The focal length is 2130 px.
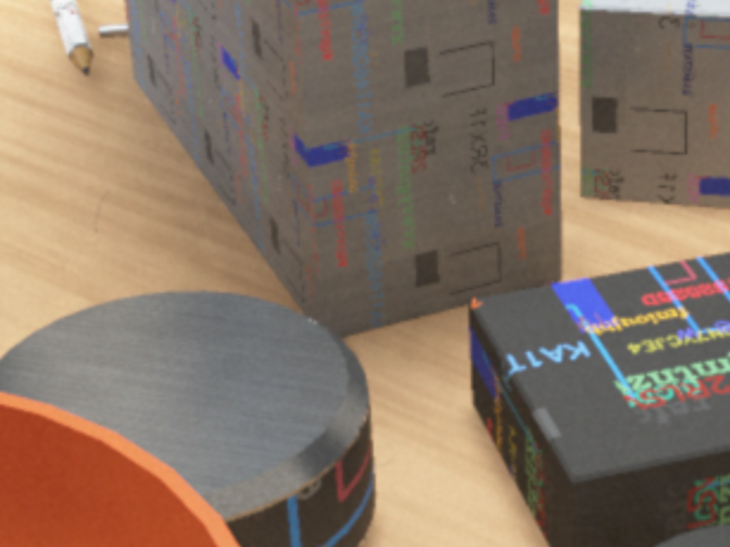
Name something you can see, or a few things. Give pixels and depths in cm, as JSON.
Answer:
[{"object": "box", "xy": [707, 405], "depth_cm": 43.4}]

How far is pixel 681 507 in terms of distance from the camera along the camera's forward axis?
0.426 metres

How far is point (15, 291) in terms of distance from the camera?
0.546 meters

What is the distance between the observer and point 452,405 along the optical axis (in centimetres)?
49.1

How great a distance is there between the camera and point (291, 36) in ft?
1.575
